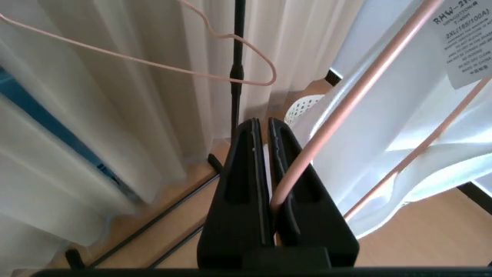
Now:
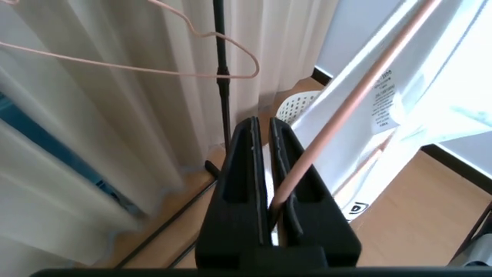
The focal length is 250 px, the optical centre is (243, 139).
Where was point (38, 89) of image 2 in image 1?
[45, 71]
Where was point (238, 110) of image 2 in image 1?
[248, 106]
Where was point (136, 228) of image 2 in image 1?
[134, 213]
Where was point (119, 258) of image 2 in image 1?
[115, 242]
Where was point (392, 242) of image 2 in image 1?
[389, 256]
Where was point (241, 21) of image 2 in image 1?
[260, 16]
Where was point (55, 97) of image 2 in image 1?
[63, 80]
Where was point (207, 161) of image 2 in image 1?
[210, 155]
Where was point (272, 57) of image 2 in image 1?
[288, 56]
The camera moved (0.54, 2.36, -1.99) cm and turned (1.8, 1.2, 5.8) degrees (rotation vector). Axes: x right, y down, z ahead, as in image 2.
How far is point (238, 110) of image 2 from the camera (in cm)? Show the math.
In image 1: (248, 106)
Lens distortion: small
Corrected for the turn = (248, 106) rotated by (-1.8, -1.2, -5.8) degrees = (240, 114)
Parallax in y = 114 - 110 = 4 px, too small to triangulate
Estimated depth ≈ 116.9 cm
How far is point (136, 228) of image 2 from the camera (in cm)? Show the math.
In image 1: (134, 213)
Lens distortion: small
Corrected for the turn = (134, 213) rotated by (-1.8, -1.2, -5.8) degrees = (135, 234)
Parallax in y = 234 - 228 = 6 px, too small to triangulate
Estimated depth ≈ 119.8 cm
